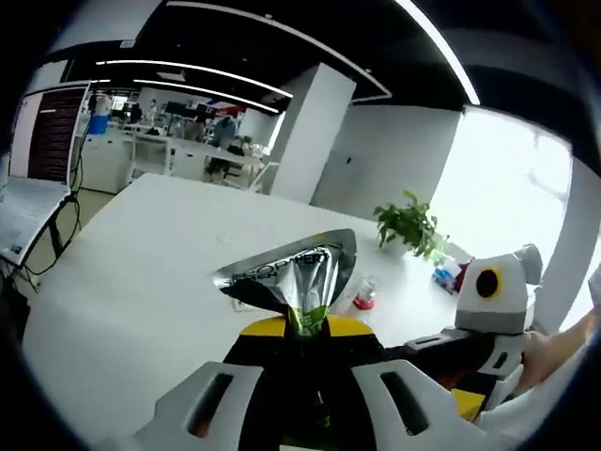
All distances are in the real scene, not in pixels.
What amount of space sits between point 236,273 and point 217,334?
0.820 feet

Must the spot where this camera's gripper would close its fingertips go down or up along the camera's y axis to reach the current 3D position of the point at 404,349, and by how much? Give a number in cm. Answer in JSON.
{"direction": "down", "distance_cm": 5.3}

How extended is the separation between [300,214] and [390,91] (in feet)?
10.147

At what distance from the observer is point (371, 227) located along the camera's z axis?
144.7 centimetres

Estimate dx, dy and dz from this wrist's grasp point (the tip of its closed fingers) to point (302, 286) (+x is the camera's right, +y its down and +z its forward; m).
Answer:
(0.002, -0.014, -0.011)

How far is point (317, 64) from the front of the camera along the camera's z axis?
2330 mm

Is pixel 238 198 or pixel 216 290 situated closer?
pixel 216 290

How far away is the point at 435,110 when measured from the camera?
2088 mm

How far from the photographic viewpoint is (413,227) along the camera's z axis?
2.935 ft

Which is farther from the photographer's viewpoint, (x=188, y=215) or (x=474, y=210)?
(x=474, y=210)

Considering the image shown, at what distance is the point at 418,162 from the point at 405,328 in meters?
2.589

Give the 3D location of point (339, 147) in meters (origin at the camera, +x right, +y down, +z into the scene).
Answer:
(0.699, -1.551, 3.723)

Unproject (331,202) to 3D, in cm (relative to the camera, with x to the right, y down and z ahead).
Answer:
(50.5, -42.3, 375.6)

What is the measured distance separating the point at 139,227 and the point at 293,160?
8.655 feet

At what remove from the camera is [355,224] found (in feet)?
4.418

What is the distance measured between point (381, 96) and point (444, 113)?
128.5cm

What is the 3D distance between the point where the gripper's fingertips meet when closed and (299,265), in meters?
0.024

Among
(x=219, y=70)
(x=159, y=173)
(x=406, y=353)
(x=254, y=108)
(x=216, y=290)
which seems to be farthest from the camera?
(x=254, y=108)

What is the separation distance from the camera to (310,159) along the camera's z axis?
296.4cm

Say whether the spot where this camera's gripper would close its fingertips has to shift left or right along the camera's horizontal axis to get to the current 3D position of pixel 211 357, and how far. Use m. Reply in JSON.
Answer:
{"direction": "left", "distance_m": 0.143}

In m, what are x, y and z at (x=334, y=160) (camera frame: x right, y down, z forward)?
(0.605, -1.287, 3.799)

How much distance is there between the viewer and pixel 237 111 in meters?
4.802

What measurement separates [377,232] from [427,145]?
1889mm

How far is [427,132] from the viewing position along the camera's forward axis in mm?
2219

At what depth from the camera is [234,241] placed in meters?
0.583

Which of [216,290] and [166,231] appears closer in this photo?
[216,290]

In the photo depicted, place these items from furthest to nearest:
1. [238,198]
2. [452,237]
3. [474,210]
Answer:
1. [452,237]
2. [474,210]
3. [238,198]
